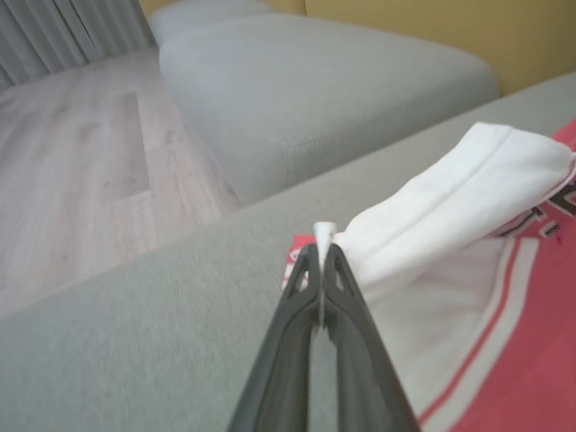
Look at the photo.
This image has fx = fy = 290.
Prompt: Between the surface at column 451, row 413 and the surface at column 63, row 396, what's closest to the camera?
Response: the surface at column 451, row 413

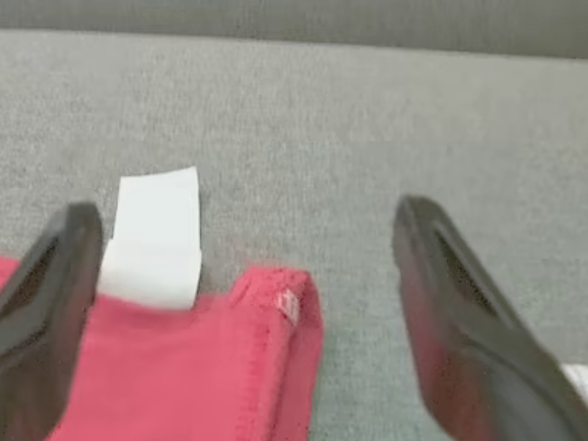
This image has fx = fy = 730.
Prompt: Between the red hem at column 265, row 400 and the surface at column 46, row 135, what's closest to the camera?
Response: the red hem at column 265, row 400

